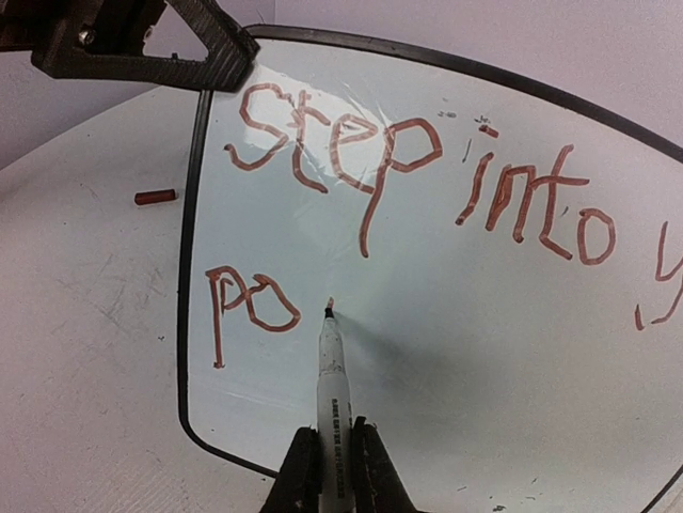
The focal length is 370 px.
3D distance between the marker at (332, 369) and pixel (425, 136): 0.081 metres.
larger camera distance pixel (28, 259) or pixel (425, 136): Pixel (28, 259).
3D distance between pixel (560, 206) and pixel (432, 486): 0.138 metres.
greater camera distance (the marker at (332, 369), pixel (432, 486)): Pixel (432, 486).
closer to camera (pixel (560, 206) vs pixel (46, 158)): Pixel (560, 206).
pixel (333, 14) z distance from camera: 0.571 metres.
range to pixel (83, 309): 0.253 metres.
